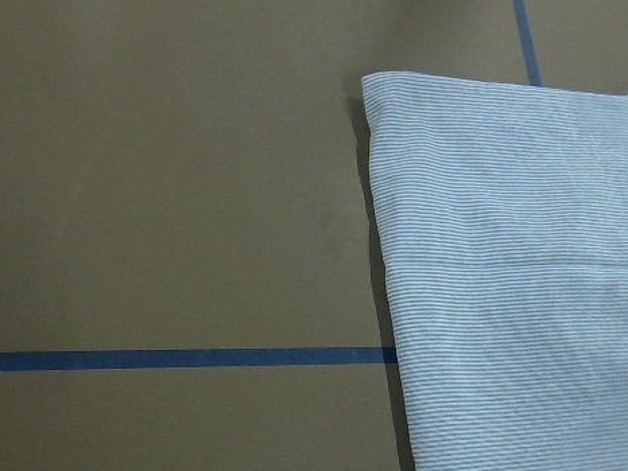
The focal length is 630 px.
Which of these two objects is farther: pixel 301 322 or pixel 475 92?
pixel 475 92

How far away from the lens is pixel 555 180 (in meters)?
0.45

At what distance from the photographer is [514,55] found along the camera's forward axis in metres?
0.48

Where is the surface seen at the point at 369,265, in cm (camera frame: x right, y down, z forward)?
(3.4, 1.9, 39.0)

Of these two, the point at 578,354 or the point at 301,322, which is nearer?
the point at 301,322

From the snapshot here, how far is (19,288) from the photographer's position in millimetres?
328

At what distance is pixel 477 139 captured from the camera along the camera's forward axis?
43.9 cm

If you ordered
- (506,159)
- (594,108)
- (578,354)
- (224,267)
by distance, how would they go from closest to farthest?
(224,267) < (578,354) < (506,159) < (594,108)

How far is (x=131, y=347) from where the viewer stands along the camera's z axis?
1.093 ft

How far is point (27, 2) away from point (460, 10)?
30.3 centimetres

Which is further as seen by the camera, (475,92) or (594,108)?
(594,108)

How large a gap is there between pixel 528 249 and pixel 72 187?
0.29 meters

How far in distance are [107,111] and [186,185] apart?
0.219ft

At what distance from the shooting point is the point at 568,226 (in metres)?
0.43

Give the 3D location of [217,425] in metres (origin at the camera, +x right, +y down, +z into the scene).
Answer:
(-0.052, 0.103, 0.331)

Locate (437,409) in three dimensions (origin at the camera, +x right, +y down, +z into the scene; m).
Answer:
(0.071, 0.101, 0.361)

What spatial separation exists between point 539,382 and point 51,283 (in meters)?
0.29

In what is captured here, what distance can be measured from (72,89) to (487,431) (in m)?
0.32

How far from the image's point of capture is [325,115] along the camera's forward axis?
1.378 feet

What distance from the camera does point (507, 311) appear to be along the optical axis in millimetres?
398

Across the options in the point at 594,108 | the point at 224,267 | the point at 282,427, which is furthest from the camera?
the point at 594,108

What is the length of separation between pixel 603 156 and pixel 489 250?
0.421ft

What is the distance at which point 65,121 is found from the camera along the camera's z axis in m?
0.37
